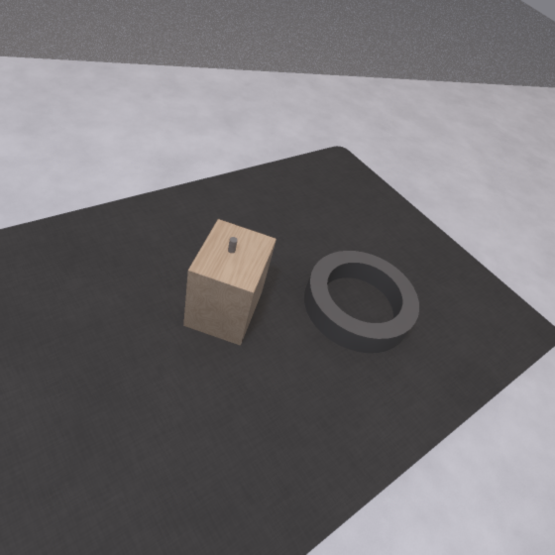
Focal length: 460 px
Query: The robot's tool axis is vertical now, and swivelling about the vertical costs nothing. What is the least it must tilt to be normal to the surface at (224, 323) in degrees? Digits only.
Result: 90
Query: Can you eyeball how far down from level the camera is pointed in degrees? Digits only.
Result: 47
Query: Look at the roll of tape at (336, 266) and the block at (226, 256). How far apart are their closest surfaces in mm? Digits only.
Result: 43
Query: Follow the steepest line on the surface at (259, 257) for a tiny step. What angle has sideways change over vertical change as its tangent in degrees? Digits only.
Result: 90
